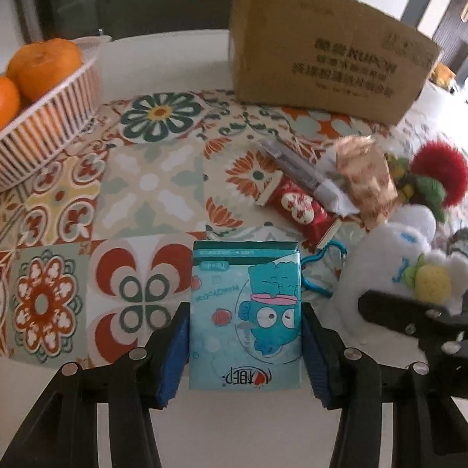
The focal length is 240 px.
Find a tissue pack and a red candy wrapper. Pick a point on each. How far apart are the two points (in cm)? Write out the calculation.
Tissue pack: at (246, 307), depth ≈ 10.3 cm
Red candy wrapper: at (318, 225), depth ≈ 17.1 cm
Difference across the image ≈ 6.8 cm
Depth difference = 17.1 − 10.3 = 6.8 cm
Straight-line distance = √(difference across the image² + depth difference²) = √(6.8² + 6.8²) = 9.6 cm
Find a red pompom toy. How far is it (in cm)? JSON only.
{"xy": [439, 160], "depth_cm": 17.0}
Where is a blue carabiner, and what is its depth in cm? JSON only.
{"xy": [338, 244], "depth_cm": 18.2}
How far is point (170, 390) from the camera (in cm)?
7.1
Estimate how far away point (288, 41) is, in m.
0.160
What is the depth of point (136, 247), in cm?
16.5
